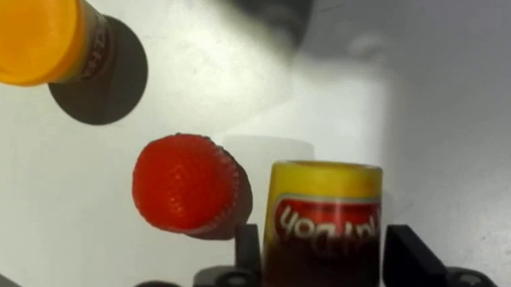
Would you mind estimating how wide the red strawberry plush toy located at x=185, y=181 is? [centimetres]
4.3cm
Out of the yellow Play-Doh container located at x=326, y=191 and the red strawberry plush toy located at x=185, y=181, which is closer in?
the yellow Play-Doh container
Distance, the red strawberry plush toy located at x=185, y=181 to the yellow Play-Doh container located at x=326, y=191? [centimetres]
6.1cm
